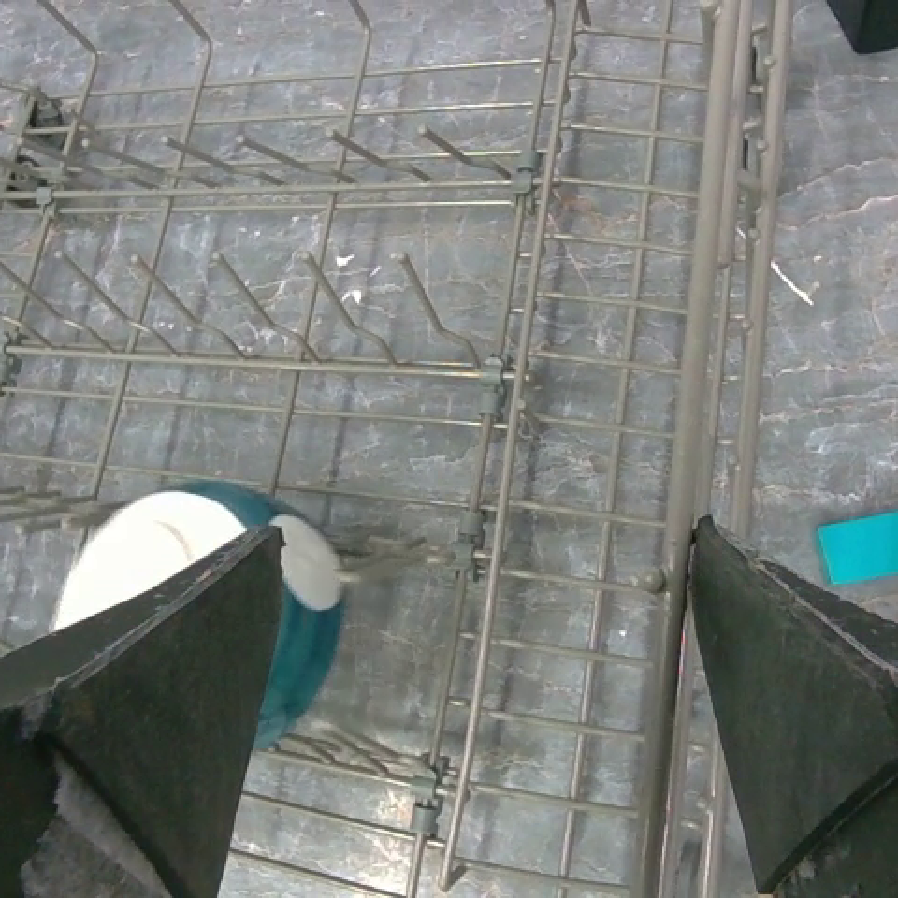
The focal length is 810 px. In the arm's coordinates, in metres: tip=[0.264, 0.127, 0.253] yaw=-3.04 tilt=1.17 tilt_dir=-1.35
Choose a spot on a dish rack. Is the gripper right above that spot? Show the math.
Dish rack: pixel (330, 251)
Spot straight below the gripper: (641, 620)
Offset right in the picture ≈ -0.168 m
Offset up in the picture ≈ 0.214 m
Picture right, in the arm's axes = (cos(yaw), sin(yaw)) = (cos(-3.04), sin(-3.04)) = (-0.995, -0.101)
Picture up, in the arm's axes = (-sin(yaw), cos(yaw)) = (0.101, -0.995)
Move = offset right × picture right + offset up × picture up = -0.168 × (-0.995, -0.101) + 0.214 × (0.101, -0.995) = (0.189, -0.196) m
New position = tip + move = (0.264, 0.127) + (0.189, -0.196) = (0.453, -0.069) m
Length of the move = √(0.189² + (-0.196)²) = 0.272 m
Lined up (within 0.02 m)? 0.272 ≥ 0.02, so no
